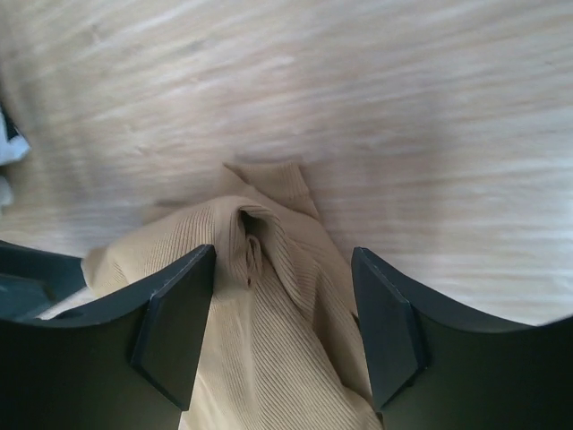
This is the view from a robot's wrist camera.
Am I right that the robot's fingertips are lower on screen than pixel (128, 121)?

yes

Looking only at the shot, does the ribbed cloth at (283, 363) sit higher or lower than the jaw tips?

lower

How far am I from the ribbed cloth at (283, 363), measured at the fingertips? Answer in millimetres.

51 mm

